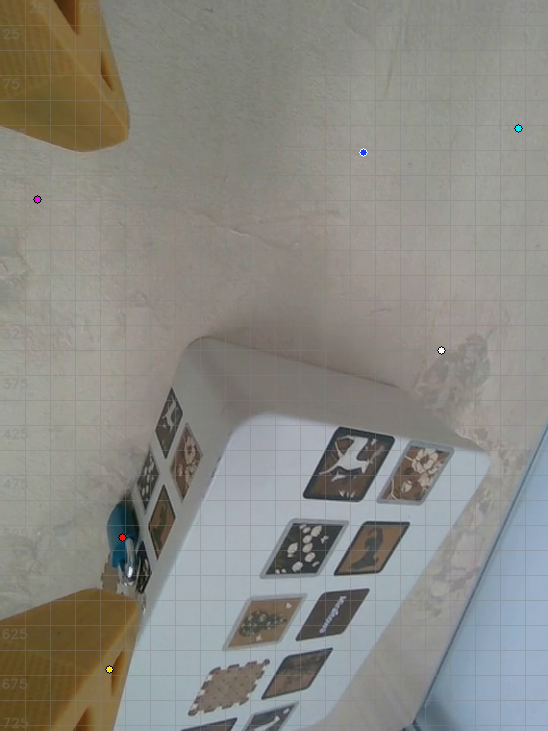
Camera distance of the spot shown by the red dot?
The distance from the camera to the spot shown by the red dot is 24.1 centimeters.
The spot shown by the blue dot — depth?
The camera depth at the spot shown by the blue dot is 23.7 centimeters.
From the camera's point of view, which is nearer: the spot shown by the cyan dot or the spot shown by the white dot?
In this photo, of the spot shown by the cyan dot and the spot shown by the white dot, the one closer to the camera is the spot shown by the cyan dot.
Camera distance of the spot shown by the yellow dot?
By my estimate, the spot shown by the yellow dot is 7.5 centimeters from the camera.
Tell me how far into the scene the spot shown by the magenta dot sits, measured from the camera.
The estimated depth of the spot shown by the magenta dot from the camera is 18.3 centimeters.
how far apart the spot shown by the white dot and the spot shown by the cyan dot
A straight line from the spot shown by the white dot to the spot shown by the cyan dot would be 15.1 centimeters long.
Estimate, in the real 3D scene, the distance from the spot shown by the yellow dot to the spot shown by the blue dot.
Straight-line distance, the spot shown by the yellow dot to the spot shown by the blue dot: 24.2 centimeters.
